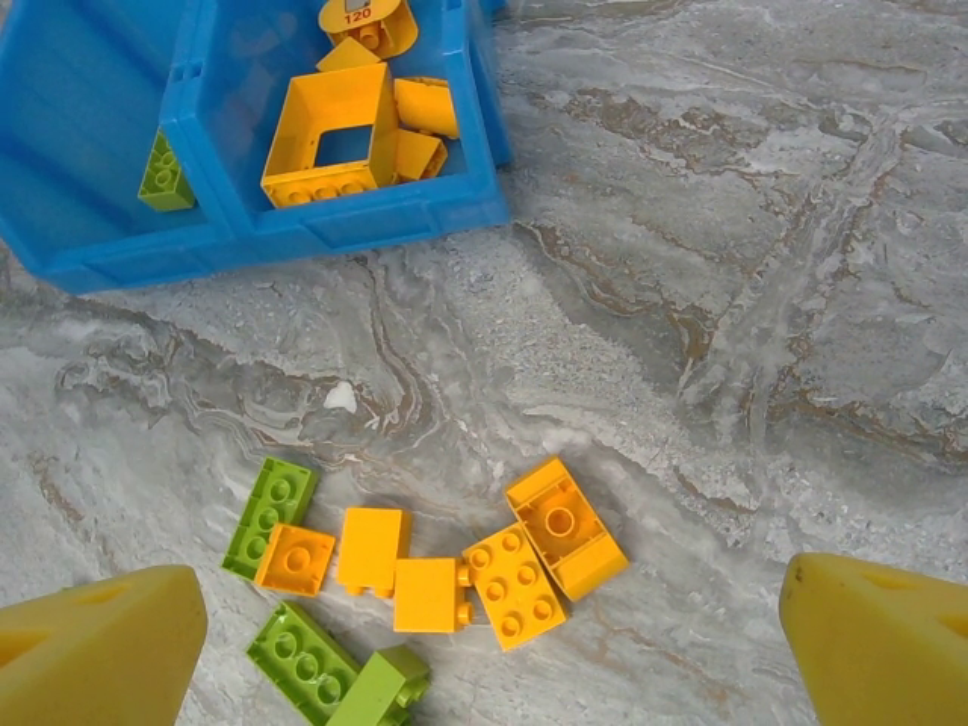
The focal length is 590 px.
In a list sorted by increasing x-coordinate, would an object exactly at the image centre come after or before the square one-stud orange brick at <297, 555>?

after

With sorted(objs, key=lambda o: o.x), would the square one-stud orange brick at <297, 555> appear after or before a detection at the image's centre column?

before

